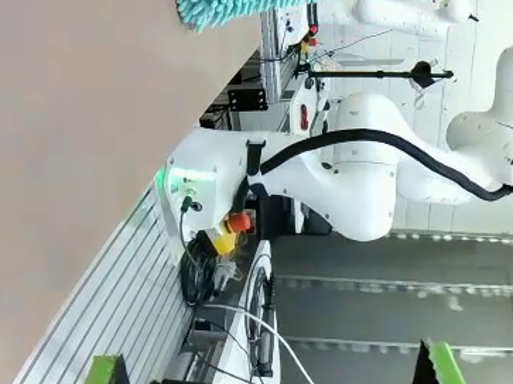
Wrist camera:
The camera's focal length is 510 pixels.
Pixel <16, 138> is 0 inches above the table.
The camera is 9 inches above the table.
